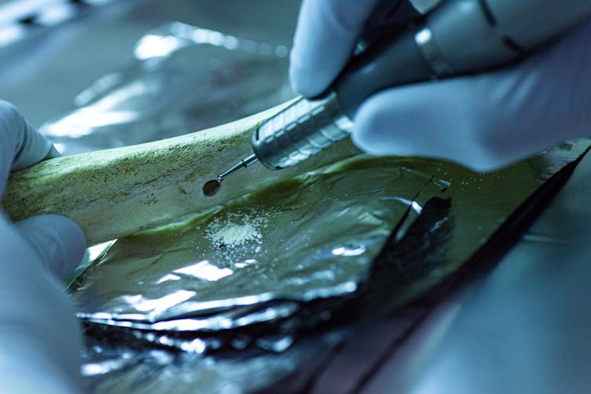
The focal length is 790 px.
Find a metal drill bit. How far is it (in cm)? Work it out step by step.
Position in the image: (237, 167)
Opposite edges: (215, 179), (255, 156)
Apparent size = √((255 - 215)² + (179 - 156)²) = 46 px
Actual size ≈ 1.5 cm
Depth = focal length × actual size / apparent size = 790 × 1.5 / 46 = 25.8 cm
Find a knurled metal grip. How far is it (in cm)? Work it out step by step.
Position in the image: (300, 131)
Opposite edges: (255, 153), (342, 112)
Apparent size = √((342 - 255)² + (153 - 112)²) = 96 px
Actual size ≈ 2.8 cm
Depth = focal length × actual size / apparent size = 790 × 2.8 / 96 = 23.0 cm
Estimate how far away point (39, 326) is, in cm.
19.4
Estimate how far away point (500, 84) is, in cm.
19.8
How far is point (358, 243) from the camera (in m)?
0.23
